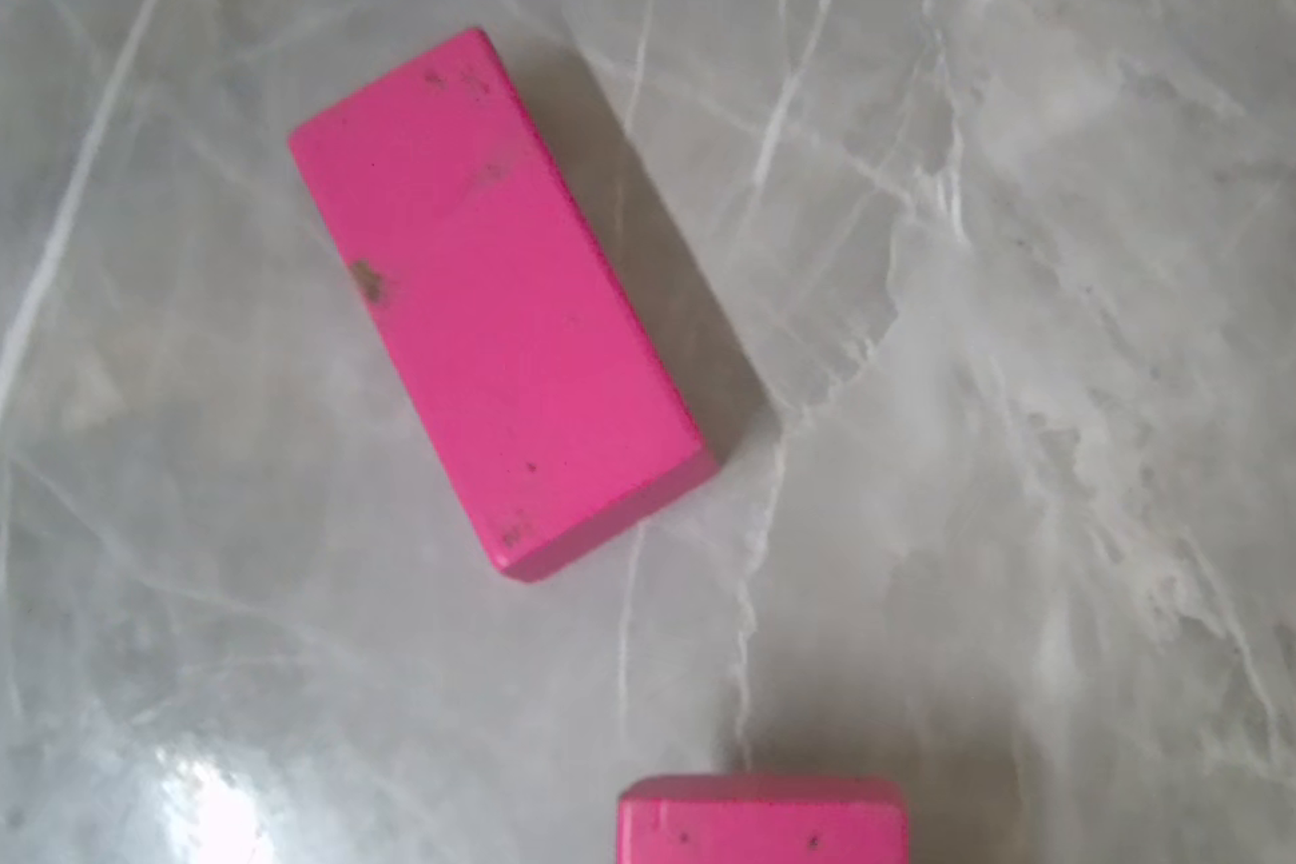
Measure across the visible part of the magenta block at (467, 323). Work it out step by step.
Real size ≈ 2.8 cm
Edge pixels: (393, 363), (600, 252)
Size in the image = √((600 - 393)² + (363 - 252)²) = 235 px
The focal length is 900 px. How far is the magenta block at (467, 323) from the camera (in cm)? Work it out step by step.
Distance = focal length × real size / size in the image = 900 × 2.8 / 235 = 10.7 cm
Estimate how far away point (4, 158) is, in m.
0.130
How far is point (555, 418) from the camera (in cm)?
10.7
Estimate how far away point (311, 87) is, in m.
0.130
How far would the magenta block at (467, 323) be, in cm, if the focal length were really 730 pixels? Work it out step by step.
Distance = focal length × real size / size in the image = 730 × 2.8 / 235 = 8.7 cm
